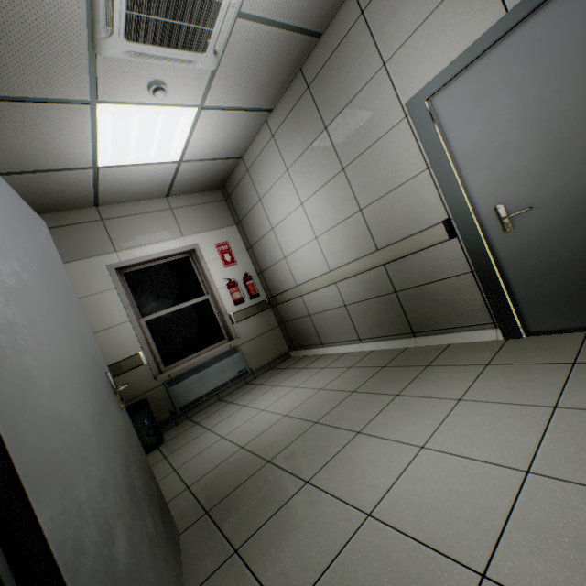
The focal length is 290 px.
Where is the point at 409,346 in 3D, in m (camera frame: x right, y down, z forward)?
(1.31, 0.60, 3.30)

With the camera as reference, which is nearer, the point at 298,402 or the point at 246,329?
the point at 298,402

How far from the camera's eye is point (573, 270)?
2.04 metres

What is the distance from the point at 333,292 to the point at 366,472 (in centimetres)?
254

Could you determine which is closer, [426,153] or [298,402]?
[426,153]

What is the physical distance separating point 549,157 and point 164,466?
4.07 metres

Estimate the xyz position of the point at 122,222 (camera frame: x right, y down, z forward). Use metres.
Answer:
(-2.52, -1.05, 4.33)

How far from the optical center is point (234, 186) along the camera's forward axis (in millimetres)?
4957

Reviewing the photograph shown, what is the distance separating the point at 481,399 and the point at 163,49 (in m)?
3.42

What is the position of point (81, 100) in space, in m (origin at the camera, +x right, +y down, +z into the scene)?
(-1.81, -1.65, 2.50)

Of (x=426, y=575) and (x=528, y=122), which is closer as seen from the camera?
(x=426, y=575)

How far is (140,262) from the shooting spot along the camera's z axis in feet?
14.3

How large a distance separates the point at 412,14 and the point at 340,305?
289 centimetres

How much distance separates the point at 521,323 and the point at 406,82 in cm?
221

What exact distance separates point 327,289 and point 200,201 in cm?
278

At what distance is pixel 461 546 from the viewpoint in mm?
1070

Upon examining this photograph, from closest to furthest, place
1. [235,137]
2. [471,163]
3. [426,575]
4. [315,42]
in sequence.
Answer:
[426,575], [471,163], [315,42], [235,137]

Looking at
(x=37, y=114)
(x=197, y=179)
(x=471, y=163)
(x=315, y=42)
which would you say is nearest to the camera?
(x=471, y=163)

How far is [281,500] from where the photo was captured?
5.61 feet

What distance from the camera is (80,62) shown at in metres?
2.19

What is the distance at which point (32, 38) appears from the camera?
1925 mm

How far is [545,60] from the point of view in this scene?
5.97ft

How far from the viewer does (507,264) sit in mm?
2324
